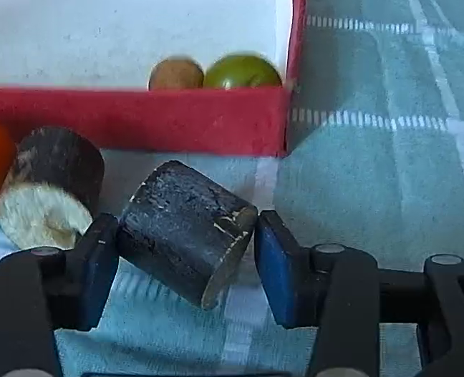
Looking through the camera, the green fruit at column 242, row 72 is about 22.0 centimeters away.
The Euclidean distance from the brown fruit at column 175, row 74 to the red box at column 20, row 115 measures 7.0 centimeters.
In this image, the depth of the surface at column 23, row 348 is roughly 6.6 centimeters.
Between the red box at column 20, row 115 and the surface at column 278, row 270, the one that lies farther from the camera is the red box at column 20, row 115.
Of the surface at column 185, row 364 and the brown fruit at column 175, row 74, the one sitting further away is the brown fruit at column 175, row 74.
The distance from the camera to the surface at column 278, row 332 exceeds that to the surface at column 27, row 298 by 8.4 centimeters.
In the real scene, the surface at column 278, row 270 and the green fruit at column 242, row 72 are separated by 13.0 centimeters, point to point.
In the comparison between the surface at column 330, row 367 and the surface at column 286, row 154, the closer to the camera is the surface at column 330, row 367.
